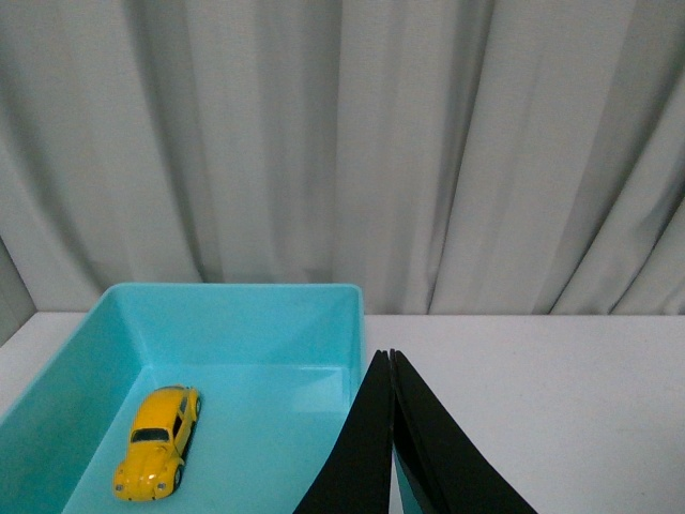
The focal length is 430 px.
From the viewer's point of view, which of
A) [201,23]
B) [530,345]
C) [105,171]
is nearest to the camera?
[201,23]

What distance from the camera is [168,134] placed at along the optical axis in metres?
0.41

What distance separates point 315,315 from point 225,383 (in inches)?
4.65

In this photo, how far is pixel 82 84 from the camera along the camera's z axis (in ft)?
1.21

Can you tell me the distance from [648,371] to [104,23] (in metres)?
0.63

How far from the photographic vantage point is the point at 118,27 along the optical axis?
343 mm

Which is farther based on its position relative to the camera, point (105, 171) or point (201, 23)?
point (105, 171)

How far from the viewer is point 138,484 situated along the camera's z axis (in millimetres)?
319

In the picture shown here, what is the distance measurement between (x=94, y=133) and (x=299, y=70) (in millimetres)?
198

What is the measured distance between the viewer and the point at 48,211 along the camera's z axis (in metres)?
0.45

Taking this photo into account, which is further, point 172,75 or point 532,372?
point 532,372

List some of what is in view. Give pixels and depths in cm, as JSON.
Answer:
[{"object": "yellow toy car", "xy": [158, 442], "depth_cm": 34.0}]

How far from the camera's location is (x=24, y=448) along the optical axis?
289 mm

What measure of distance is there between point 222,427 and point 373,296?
0.23 m

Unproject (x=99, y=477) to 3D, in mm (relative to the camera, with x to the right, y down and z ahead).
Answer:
(-198, 174, 345)

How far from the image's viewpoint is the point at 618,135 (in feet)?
1.36

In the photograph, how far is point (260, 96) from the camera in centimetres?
37.6

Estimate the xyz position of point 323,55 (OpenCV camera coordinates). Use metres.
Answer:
(-0.016, -0.186, 0.380)
